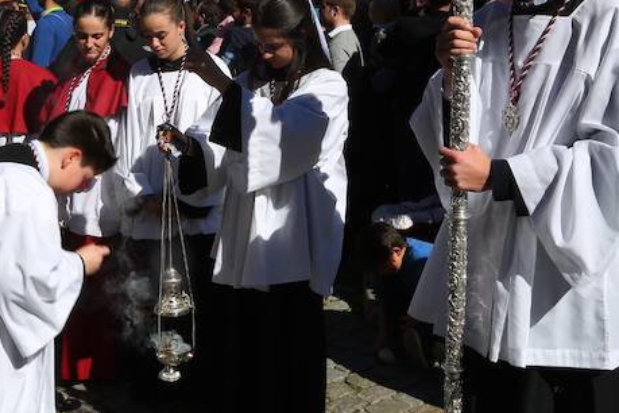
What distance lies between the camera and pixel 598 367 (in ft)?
7.99

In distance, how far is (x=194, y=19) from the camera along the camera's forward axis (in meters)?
8.96

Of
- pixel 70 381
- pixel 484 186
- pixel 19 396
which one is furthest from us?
pixel 70 381

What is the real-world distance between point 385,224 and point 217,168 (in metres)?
1.16

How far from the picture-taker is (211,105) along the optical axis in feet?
12.4

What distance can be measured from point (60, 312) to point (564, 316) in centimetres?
158

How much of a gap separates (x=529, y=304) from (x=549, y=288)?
0.23 ft

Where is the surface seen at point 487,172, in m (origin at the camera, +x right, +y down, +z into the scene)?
(0.44, -0.09, 2.26)

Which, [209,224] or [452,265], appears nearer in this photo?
[452,265]

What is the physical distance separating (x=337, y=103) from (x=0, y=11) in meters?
2.80

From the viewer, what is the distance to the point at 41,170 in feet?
10.0

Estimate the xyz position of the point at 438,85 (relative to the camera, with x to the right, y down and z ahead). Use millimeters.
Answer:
(376, -355, 2613)

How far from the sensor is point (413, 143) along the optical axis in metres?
5.61

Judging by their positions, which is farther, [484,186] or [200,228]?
[200,228]

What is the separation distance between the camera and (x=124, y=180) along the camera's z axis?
4149mm

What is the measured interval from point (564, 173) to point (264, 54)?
1504mm

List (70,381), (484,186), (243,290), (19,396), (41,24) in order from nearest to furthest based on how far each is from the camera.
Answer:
(484,186) → (19,396) → (243,290) → (70,381) → (41,24)

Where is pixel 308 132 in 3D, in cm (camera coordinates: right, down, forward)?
(-1, -27, 323)

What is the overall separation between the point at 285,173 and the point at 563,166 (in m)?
1.21

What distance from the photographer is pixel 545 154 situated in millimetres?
2288

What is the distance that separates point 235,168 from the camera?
3.19 m

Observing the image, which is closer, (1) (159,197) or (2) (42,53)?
(1) (159,197)

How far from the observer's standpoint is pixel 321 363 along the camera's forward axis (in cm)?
356
